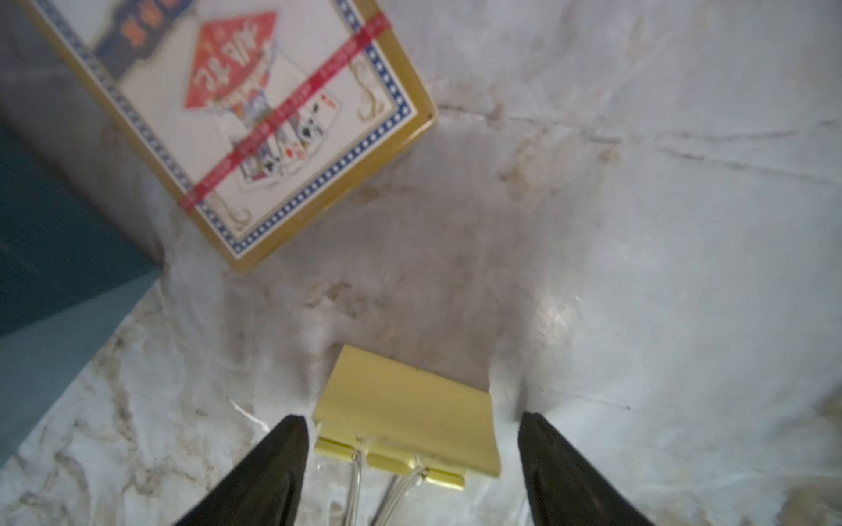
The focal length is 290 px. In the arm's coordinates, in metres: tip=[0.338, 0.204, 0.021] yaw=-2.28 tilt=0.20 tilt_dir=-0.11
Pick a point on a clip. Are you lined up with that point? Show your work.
Clip: pixel (405, 400)
Spot straight below the gripper: (419, 411)
Gap right in the picture ~ -0.002 m
Gap up in the picture ~ 0.016 m
Picture right, in the arm's axes = (cos(yaw), sin(yaw)) = (cos(-2.28), sin(-2.28)) = (-0.651, -0.759)
Picture up, in the arm's axes = (-sin(yaw), cos(yaw)) = (0.759, -0.651)
Move = gap right * picture right + gap up * picture up = -0.002 * (-0.651, -0.759) + 0.016 * (0.759, -0.651) = (0.013, -0.009) m
New position = tip + move = (0.338, 0.204) + (0.013, -0.009) = (0.351, 0.195) m
Length of the move = sqrt(0.013**2 + (-0.009)**2) = 0.016 m
Lined up (within 0.02 m)? 0.016 < 0.02, so yes
